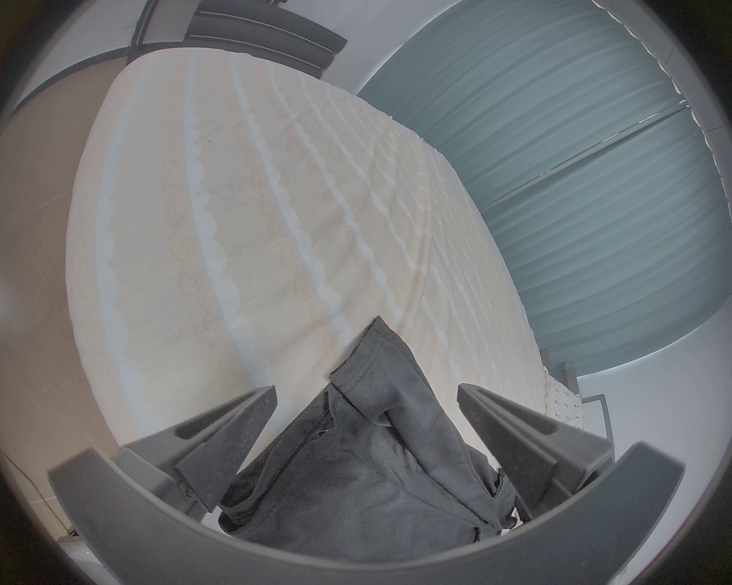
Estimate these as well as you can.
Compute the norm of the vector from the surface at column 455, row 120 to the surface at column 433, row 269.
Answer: It's about 1.633 meters.
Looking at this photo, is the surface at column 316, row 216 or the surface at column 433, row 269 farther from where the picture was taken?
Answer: The surface at column 433, row 269, by depth.
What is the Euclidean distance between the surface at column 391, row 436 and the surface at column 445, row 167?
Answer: roughly 1.143 meters
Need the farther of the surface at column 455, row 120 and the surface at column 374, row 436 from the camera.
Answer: I think the surface at column 455, row 120.
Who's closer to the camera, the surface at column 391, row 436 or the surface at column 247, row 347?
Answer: The surface at column 247, row 347 is nearer.
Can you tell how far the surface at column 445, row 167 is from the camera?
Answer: The depth is 0.884 meters.
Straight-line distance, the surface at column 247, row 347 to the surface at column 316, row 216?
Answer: I'd say 0.143 meters.
